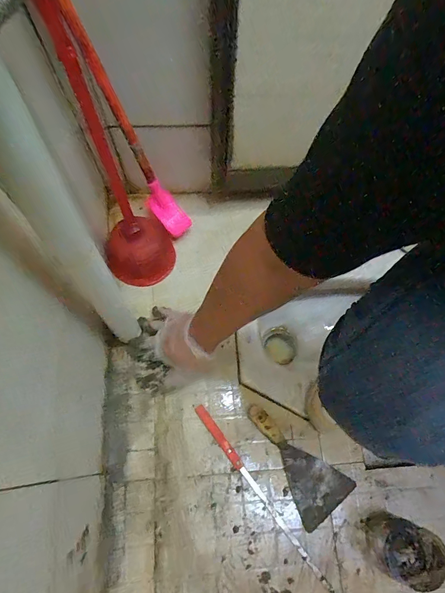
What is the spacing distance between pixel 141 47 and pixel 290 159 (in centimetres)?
28.7

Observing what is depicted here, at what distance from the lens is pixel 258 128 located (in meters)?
0.60

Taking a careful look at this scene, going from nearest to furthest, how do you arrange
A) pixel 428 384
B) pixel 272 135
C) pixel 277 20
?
pixel 428 384 < pixel 277 20 < pixel 272 135

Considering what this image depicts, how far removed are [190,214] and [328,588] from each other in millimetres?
714

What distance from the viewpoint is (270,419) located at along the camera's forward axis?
58.4 centimetres

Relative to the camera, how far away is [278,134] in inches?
24.45

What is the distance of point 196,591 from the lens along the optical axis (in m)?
0.48

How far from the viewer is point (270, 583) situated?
1.582ft

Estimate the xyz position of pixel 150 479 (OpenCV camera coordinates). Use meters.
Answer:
(-0.122, 0.314, 0.550)

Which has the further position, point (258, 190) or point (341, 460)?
point (258, 190)

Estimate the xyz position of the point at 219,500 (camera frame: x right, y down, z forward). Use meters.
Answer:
(-0.004, 0.346, 0.536)

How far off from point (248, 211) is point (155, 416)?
17.51 inches

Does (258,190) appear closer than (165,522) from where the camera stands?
No

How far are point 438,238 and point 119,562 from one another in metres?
0.61

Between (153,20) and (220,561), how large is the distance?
2.620 ft

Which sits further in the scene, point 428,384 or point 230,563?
point 230,563

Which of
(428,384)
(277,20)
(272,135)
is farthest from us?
(272,135)

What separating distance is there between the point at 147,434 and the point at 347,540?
381 mm

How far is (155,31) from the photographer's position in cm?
54.7

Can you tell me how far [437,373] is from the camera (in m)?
0.29

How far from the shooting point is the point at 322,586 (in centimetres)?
48.1

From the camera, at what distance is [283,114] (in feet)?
1.95

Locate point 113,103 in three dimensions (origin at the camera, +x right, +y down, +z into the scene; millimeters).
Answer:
(-170, -299, 601)
